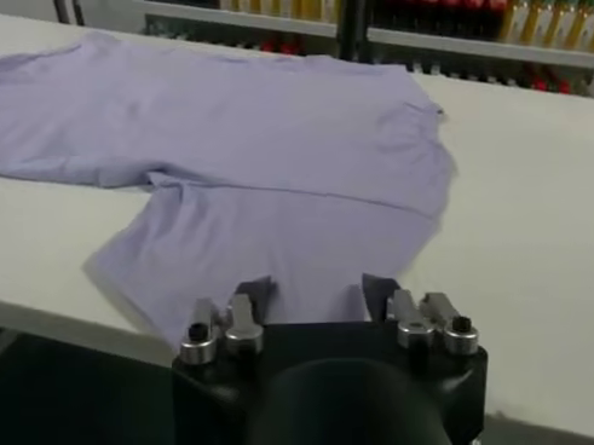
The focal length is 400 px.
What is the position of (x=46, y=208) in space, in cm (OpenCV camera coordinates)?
(-17.5, -1.0, 29.6)

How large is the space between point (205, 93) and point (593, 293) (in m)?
0.443

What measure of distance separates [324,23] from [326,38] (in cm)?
24.4

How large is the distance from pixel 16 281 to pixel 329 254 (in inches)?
7.16

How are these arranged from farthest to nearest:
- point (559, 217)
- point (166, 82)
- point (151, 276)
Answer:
1. point (166, 82)
2. point (559, 217)
3. point (151, 276)

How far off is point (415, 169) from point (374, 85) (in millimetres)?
249

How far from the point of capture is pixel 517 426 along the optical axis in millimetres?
178

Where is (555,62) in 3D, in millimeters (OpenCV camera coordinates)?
(848, -525, 1242)

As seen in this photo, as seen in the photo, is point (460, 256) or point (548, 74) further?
point (548, 74)

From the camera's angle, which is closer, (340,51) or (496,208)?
(496,208)

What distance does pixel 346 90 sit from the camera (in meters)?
0.539

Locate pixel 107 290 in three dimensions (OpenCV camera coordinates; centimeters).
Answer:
(-10.6, 3.8, 23.4)

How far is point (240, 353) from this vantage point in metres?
0.160

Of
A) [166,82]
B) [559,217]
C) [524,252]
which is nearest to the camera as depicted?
[524,252]

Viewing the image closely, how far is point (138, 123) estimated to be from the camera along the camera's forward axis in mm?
412

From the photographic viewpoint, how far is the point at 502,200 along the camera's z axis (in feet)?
1.085

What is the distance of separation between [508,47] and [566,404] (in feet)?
4.483

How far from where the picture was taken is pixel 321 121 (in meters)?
0.448

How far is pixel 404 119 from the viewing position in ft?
1.519

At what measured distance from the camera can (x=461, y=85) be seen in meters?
0.597

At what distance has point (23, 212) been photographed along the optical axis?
0.956 feet

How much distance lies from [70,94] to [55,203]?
0.738 feet
